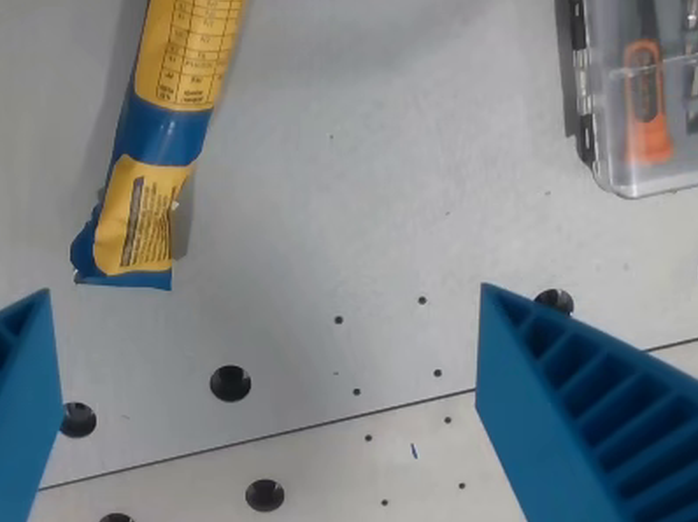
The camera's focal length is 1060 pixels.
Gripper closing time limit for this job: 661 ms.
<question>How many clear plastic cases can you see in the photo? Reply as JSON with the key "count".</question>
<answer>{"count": 1}</answer>
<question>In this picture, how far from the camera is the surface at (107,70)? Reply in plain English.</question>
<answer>It's 40 cm away.</answer>
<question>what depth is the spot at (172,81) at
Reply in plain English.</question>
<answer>The spot at (172,81) sits about 37 cm away.</answer>
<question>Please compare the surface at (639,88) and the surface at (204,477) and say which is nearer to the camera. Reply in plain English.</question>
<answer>The surface at (639,88) is in front.</answer>
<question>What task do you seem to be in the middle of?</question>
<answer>Possibly reaching to pick something up from the table</answer>
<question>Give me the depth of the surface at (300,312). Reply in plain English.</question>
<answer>The depth is 45 cm.</answer>
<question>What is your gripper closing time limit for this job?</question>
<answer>661 ms</answer>
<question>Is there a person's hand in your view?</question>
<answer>No, no hand is visible.</answer>
